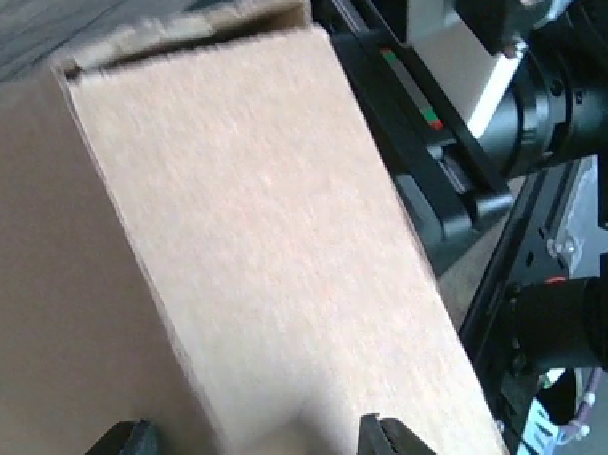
Operator: Who's farther from the camera here, the surface at <526, 431> or the surface at <292, 277>?
1: the surface at <292, 277> 2: the surface at <526, 431>
Robot: 2
Operator: Who's farther from the camera here, the surface at <26, 261> or the surface at <448, 69>?
1: the surface at <448, 69> 2: the surface at <26, 261>
Robot: 1
Operator: Who's farther from the camera here, the surface at <526, 303> or the surface at <461, 383>?
1: the surface at <526, 303> 2: the surface at <461, 383>
Robot: 1
